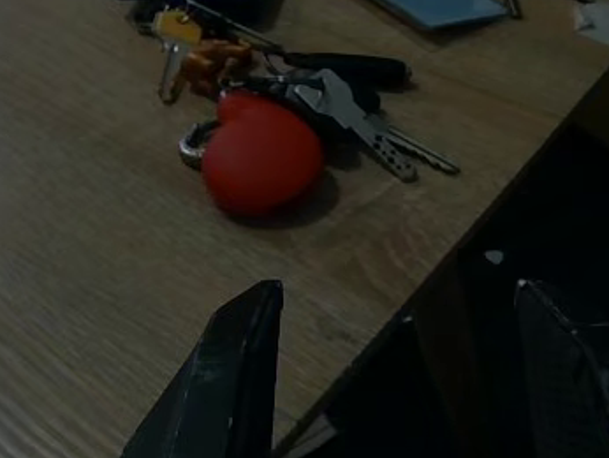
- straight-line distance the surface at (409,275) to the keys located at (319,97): 3.4 inches
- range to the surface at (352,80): 11.6 inches
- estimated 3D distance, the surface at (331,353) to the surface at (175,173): 3.9 inches
